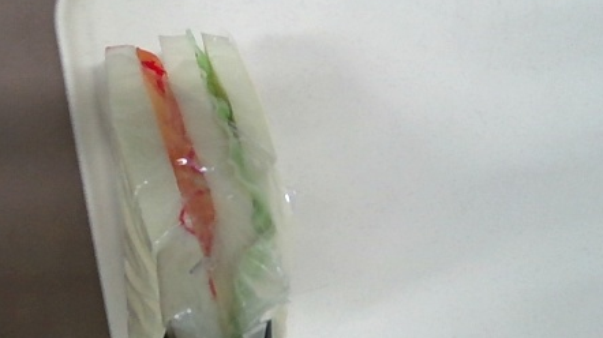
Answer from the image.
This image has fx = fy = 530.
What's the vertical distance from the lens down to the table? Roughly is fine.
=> ~26 centimeters.
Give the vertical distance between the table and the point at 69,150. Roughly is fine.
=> ~0 centimeters.
